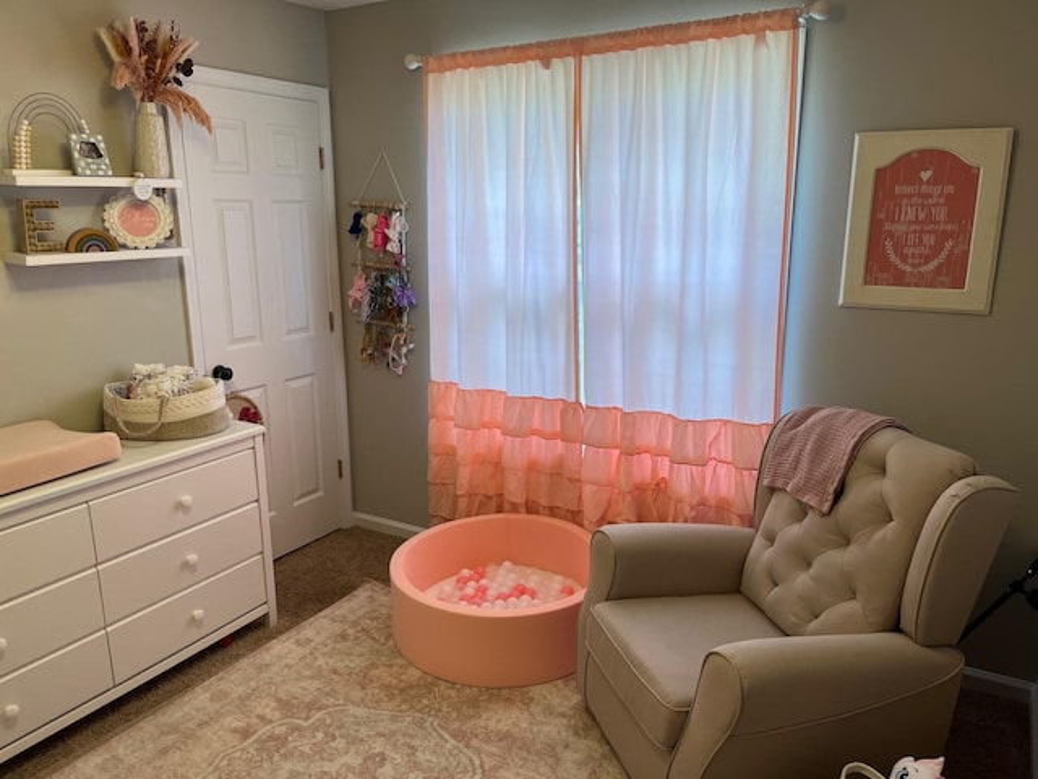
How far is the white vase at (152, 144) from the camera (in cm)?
266.2
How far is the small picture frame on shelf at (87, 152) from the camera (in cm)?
249.6
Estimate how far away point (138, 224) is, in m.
2.684
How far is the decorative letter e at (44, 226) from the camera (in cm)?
240.8
